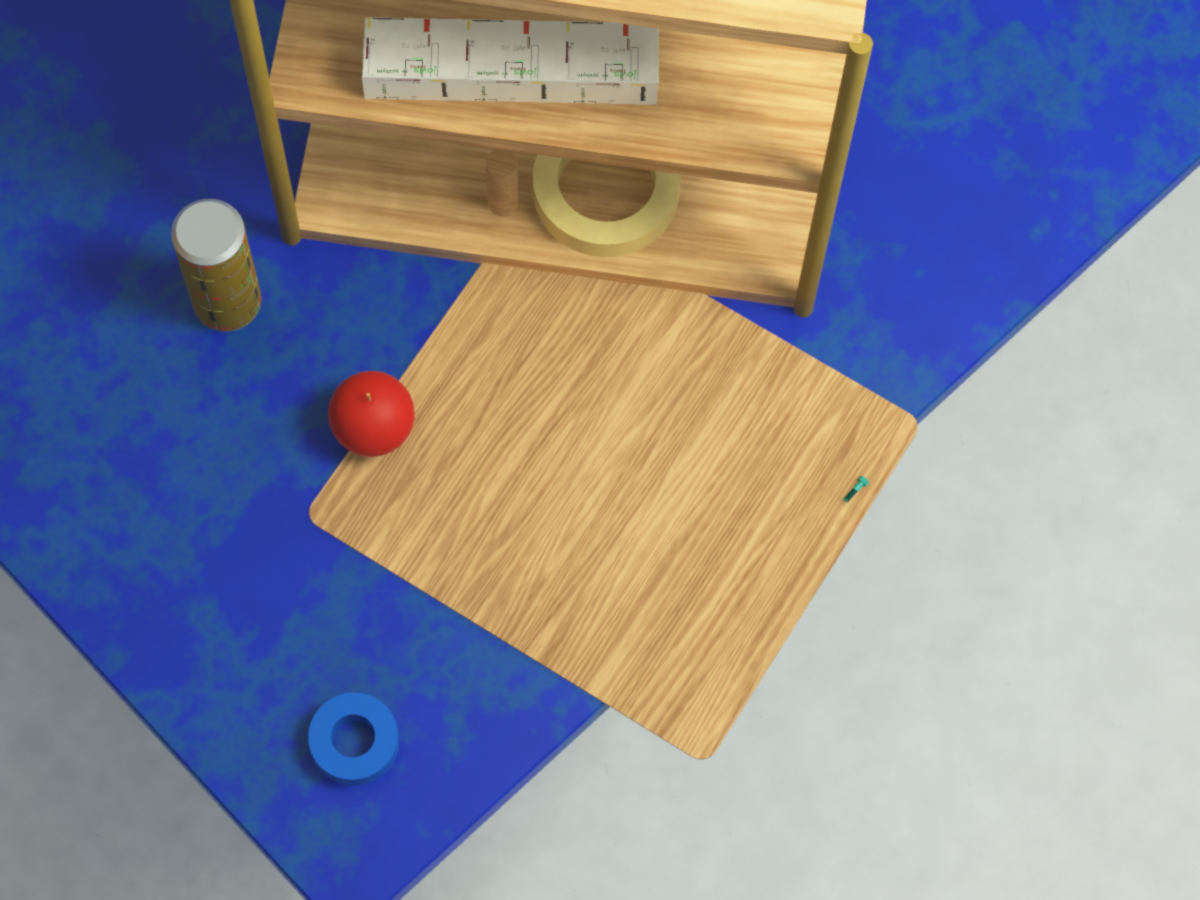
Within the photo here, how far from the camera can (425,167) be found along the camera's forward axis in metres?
2.163

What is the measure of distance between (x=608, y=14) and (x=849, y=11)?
15.2 centimetres

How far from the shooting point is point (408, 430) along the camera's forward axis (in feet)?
6.782

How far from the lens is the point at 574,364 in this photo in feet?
6.970

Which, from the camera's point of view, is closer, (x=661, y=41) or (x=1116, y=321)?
(x=661, y=41)

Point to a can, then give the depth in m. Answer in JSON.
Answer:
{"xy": [216, 264], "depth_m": 2.010}

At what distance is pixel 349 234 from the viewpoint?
2142 mm

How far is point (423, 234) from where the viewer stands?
2.143m

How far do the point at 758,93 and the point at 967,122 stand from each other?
0.992 feet

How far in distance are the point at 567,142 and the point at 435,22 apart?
0.407 ft

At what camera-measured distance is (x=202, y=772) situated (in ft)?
6.604

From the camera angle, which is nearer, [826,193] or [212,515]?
[826,193]

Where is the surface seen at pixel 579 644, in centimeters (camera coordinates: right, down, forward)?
(-1.5, 14.4, 204.8)

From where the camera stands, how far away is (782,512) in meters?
2.086

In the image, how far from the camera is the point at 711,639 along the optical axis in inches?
80.76

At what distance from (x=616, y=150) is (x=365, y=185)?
0.289 m

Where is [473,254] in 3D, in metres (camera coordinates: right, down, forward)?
(-0.098, -0.151, 2.140)
